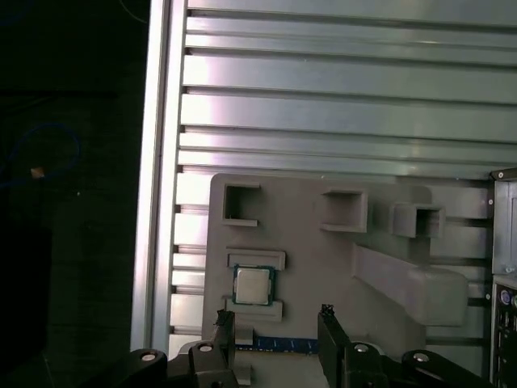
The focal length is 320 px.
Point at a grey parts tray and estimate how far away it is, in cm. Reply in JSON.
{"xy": [343, 244], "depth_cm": 30.9}
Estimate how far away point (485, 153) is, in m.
0.32
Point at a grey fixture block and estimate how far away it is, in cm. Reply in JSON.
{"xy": [273, 259], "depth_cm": 29.8}
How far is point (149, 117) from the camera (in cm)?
31.7
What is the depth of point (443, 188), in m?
0.32
